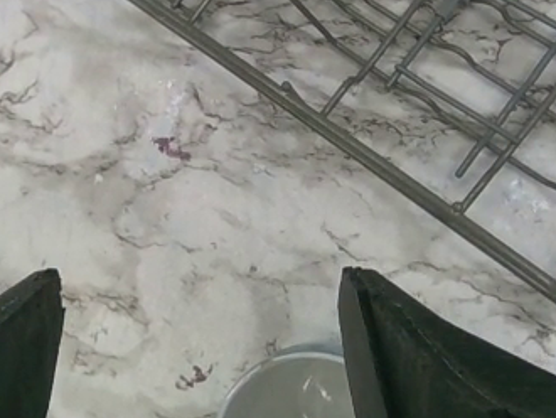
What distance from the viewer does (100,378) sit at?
0.392 meters

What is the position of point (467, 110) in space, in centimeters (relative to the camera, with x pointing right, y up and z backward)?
(9.8, 5.1, -34.9)

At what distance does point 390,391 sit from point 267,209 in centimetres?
26.3

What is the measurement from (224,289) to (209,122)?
0.319 ft

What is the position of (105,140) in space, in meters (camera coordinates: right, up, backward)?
(-0.106, 0.042, -0.399)

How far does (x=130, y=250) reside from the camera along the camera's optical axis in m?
0.392

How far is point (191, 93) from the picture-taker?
1.274ft

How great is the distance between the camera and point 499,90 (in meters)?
0.350

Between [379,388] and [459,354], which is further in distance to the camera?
[379,388]

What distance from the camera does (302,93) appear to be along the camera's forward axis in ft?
1.225

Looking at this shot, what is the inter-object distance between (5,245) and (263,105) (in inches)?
7.40

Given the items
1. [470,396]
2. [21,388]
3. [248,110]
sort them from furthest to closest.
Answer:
1. [248,110]
2. [21,388]
3. [470,396]

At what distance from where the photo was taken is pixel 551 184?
337 millimetres

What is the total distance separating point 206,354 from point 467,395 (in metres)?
0.311

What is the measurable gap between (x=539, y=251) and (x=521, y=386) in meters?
0.278

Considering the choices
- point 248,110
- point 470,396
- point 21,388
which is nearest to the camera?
point 470,396

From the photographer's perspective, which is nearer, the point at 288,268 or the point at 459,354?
the point at 459,354

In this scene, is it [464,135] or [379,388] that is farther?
[464,135]

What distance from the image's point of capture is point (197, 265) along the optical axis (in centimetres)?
38.2

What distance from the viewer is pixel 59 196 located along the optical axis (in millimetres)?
405

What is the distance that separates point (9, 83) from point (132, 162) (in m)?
0.105

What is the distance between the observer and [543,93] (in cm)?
34.5

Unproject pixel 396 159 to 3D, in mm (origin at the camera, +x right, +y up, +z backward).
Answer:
(63, 27, -360)
